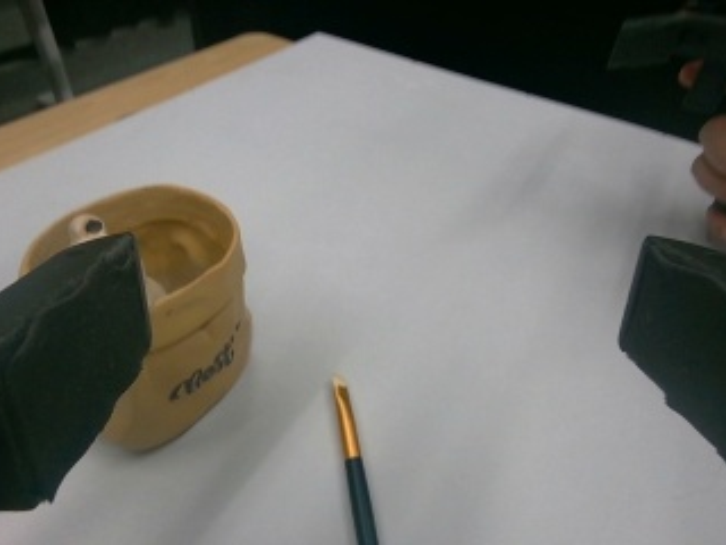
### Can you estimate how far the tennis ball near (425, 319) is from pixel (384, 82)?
There isn't a tennis ball in this view.

### Which object, pixel (327, 384) or the paintbrush, has more distance to the camera?
That would be pixel (327, 384).

